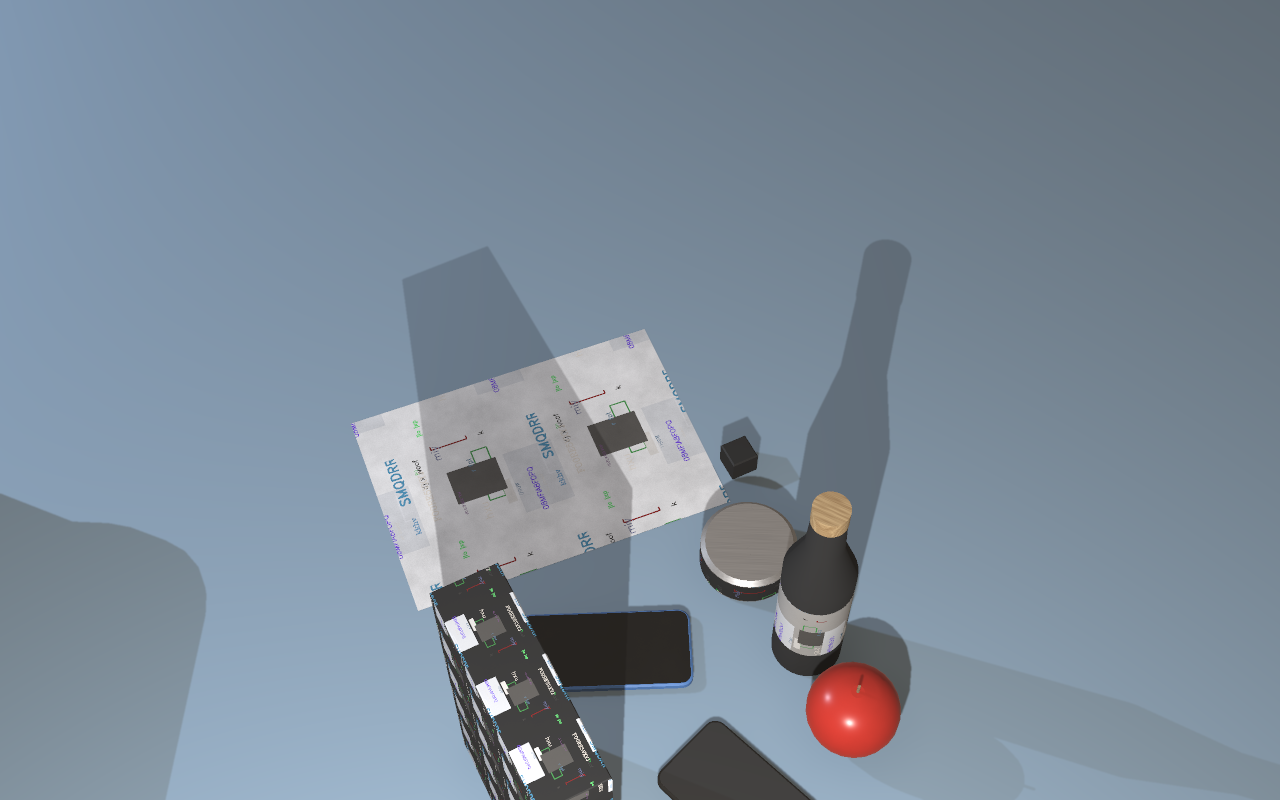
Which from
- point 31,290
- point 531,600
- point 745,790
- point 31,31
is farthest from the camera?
point 31,31

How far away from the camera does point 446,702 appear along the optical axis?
4.523 ft

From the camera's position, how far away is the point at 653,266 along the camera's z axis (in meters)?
1.641

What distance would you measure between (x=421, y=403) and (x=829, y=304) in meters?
0.411

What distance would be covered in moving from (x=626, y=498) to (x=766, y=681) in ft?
0.709

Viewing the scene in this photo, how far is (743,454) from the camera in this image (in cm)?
148.6

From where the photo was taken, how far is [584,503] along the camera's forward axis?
148.7cm

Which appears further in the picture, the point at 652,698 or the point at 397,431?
the point at 397,431

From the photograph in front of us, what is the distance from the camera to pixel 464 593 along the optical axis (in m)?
1.131

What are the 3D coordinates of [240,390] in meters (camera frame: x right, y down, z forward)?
(-0.380, -0.009, 1.557)

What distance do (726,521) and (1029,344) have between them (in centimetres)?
37.3

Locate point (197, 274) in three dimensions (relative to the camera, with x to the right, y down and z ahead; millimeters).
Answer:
(-442, -125, 1635)

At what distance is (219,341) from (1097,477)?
33.18 inches

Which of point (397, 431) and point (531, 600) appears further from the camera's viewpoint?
point (397, 431)

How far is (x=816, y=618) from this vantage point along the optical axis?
1.301 metres

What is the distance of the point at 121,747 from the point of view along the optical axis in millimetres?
1356

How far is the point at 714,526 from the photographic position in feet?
4.702

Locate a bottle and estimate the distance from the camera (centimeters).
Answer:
(816, 590), 127.1 centimeters
